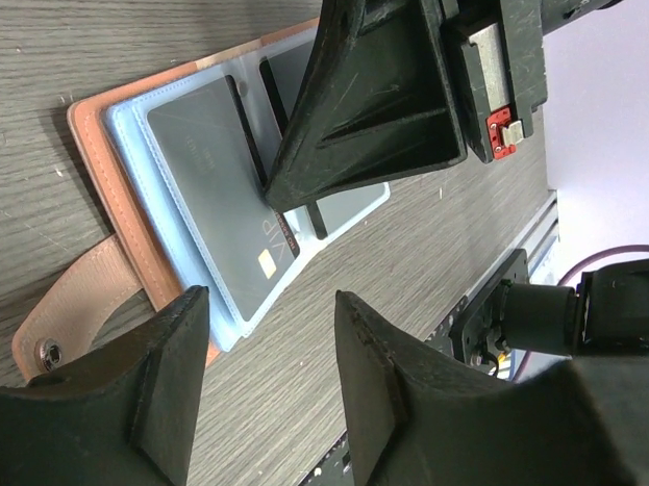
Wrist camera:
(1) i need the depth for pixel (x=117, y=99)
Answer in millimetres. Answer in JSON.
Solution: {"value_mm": 140}
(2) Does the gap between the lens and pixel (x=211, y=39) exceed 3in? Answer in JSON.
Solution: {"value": true}
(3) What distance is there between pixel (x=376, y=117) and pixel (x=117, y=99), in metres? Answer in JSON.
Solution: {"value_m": 0.091}
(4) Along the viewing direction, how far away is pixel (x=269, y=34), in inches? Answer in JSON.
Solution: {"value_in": 7.9}
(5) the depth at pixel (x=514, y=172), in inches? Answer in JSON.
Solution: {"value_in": 20.4}
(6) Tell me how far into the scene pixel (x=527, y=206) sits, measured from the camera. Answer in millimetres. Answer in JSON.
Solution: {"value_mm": 561}
